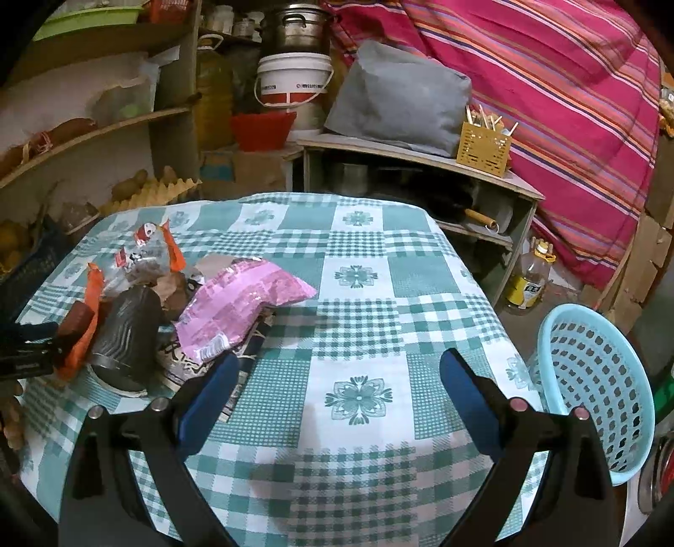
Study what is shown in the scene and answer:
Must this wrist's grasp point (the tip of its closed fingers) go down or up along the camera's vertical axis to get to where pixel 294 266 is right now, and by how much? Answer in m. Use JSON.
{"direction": "up", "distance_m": 0.049}

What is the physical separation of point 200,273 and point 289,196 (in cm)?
25.4

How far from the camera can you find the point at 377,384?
187 millimetres

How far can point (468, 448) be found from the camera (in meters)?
0.138

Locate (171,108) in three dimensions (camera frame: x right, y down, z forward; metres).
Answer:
(-0.495, -0.499, 0.531)

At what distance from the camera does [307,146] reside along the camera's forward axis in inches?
28.89

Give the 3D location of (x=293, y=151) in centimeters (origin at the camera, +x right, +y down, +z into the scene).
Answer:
(-13.5, -38.1, 72.2)

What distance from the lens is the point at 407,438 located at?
15.0 cm

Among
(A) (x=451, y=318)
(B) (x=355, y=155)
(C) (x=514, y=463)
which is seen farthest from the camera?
(B) (x=355, y=155)

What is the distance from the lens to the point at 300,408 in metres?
0.168

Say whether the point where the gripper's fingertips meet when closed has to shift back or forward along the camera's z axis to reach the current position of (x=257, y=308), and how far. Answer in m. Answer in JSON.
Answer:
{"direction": "forward", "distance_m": 0.051}

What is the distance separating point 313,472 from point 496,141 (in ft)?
2.690

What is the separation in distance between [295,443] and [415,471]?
0.272 ft

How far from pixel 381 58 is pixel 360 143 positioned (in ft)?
1.071

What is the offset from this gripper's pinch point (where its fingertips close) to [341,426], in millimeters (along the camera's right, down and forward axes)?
(1, 68, 28)

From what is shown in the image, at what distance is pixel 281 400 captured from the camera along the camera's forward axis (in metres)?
0.172

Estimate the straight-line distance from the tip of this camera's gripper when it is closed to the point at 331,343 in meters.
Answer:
0.093

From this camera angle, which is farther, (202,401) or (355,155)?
(355,155)

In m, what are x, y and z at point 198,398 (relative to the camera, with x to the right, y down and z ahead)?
(-0.047, 0.041, 0.071)

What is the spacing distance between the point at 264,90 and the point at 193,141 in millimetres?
360

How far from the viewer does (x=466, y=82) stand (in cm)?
54.4

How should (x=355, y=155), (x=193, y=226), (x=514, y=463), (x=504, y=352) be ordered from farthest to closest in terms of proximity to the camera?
(x=355, y=155), (x=193, y=226), (x=504, y=352), (x=514, y=463)

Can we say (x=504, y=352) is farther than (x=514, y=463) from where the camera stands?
Yes

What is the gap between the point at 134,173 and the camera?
2.235 feet

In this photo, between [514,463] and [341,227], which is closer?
[514,463]

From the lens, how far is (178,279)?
0.714ft

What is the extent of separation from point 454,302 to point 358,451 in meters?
0.187
